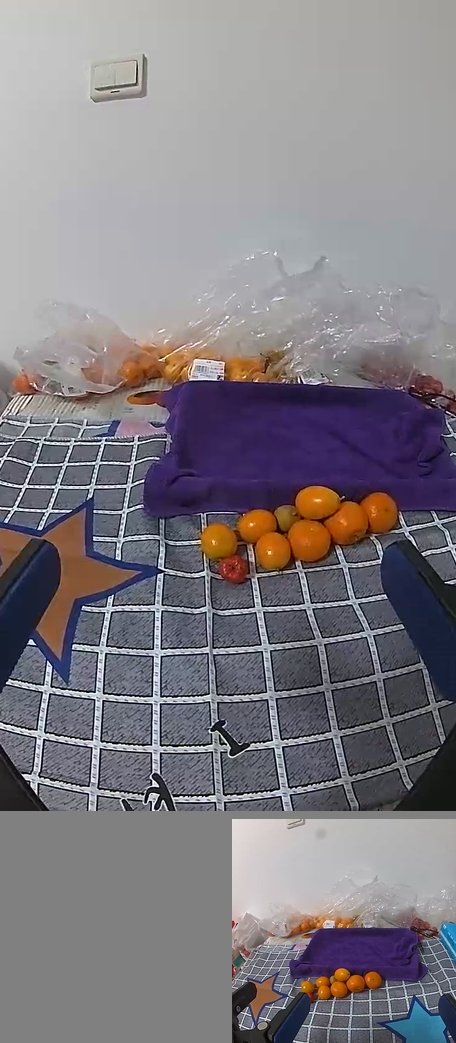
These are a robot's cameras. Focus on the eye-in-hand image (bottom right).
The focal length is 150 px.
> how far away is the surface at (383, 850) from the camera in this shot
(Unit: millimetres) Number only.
547
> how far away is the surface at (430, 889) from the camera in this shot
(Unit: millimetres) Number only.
579
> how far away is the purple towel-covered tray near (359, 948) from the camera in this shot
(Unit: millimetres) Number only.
491
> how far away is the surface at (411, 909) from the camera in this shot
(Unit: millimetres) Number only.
480
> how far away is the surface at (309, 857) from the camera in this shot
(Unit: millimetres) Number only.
604
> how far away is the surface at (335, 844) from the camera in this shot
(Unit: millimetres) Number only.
566
